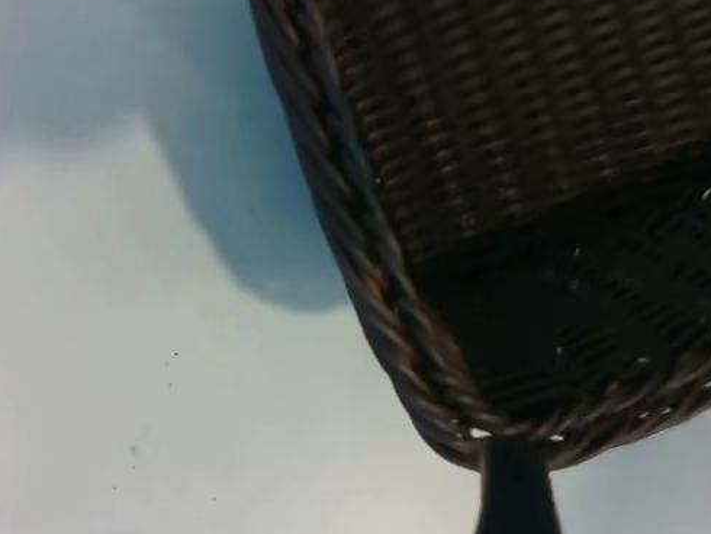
Guess how far pixel x=710, y=530 is from the lens. Round it.

About 37 cm

how far away is pixel x=634, y=482 from the camera in this shot
Round it.

About 36 cm

Let me know the depth of pixel x=261, y=211. Round it.

About 30 cm

How far from the camera would you say pixel x=437, y=16 is? Round it.

About 29 cm

Distance between pixel x=621, y=301 and pixel x=507, y=248 please
Round it.

About 6 cm

From where this photo was taken, how far away is pixel x=507, y=248? Round it.

About 31 cm

How far off is pixel x=343, y=19 from whoever took this picture? Round it.

About 28 cm

